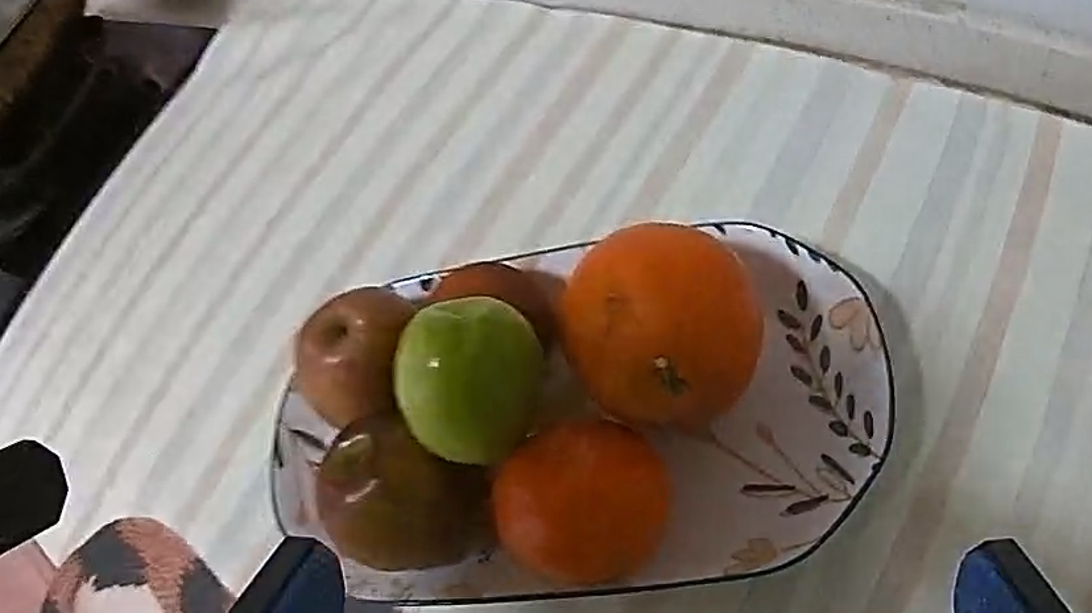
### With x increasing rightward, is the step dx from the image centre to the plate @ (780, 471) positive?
yes

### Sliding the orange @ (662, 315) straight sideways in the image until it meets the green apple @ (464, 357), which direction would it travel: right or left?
left

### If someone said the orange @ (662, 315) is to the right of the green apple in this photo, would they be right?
yes

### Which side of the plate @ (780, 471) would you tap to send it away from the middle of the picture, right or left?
left

